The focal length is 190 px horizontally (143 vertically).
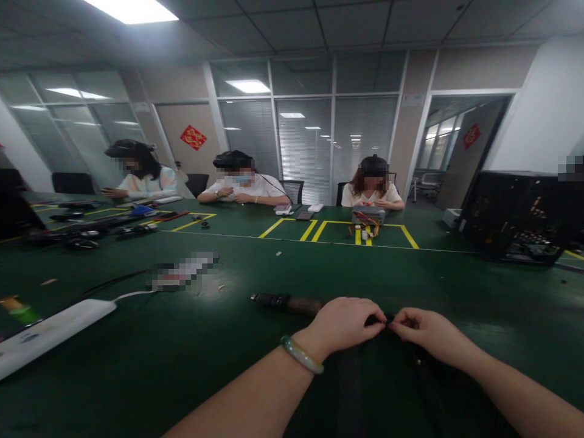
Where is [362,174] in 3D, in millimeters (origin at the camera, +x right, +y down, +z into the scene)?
(456, -383, 1154)

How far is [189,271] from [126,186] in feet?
6.317

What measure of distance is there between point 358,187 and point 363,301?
42.86 inches

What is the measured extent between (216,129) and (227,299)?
3.799m

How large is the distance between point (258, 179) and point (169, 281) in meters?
1.021

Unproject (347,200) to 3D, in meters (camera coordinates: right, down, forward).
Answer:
(0.419, -0.188, 1.365)

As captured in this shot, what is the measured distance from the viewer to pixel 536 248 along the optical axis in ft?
1.508

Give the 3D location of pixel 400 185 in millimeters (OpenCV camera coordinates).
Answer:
(1562, -642, 2464)

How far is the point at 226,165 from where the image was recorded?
124.5cm

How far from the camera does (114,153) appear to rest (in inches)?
61.09

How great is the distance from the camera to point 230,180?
1.259 meters

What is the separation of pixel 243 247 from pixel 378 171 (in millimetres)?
964

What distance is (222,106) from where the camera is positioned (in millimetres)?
3033

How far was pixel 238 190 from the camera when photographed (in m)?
1.358

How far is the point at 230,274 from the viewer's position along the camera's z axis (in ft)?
1.887

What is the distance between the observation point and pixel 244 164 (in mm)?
1298

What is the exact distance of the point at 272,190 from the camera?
1333mm
